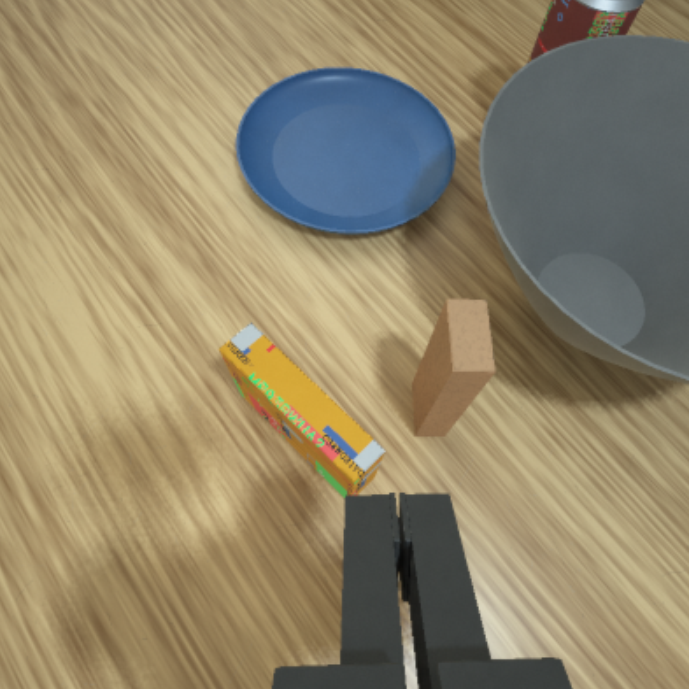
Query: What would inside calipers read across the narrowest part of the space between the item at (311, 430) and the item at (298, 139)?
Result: 110 mm
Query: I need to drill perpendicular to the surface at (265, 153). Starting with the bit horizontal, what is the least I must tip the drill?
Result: 74 degrees
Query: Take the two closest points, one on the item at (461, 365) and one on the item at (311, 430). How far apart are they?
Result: 37 mm
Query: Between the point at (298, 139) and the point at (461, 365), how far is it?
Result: 282 mm
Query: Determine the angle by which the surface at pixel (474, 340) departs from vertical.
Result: 90 degrees
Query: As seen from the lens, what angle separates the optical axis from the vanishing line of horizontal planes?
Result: 65 degrees
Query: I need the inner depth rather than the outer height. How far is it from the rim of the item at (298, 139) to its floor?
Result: 14 mm
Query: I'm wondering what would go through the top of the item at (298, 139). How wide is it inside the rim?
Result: 166 mm
